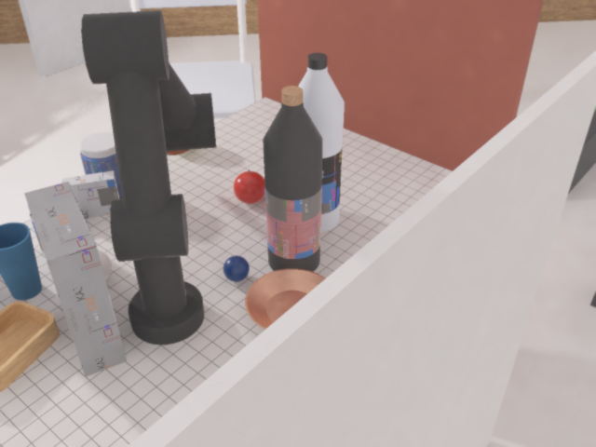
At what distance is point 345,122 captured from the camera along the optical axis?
1404 mm

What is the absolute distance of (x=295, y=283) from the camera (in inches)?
39.45

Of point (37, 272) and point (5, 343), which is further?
point (37, 272)

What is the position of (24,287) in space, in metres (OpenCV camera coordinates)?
(-0.423, 0.099, 0.971)

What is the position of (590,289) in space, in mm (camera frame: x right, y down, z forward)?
(975, 218, 2091)

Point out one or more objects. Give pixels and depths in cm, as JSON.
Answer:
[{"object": "box", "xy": [94, 193], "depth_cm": 112.8}]

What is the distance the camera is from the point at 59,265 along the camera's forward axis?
0.75 meters

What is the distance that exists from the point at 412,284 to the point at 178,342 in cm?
38.4

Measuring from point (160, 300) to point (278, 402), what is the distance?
38.0 cm

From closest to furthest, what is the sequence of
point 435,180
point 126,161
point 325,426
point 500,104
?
point 325,426
point 126,161
point 500,104
point 435,180

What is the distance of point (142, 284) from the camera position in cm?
87.6

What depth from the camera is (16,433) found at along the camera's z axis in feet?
2.62

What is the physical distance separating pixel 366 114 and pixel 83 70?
258.6 centimetres

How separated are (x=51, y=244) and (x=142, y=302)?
0.621 ft

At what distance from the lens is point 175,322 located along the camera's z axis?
2.960 feet

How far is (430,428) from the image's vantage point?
41.47 inches

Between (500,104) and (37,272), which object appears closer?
(37,272)

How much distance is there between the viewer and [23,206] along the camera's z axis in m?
2.48
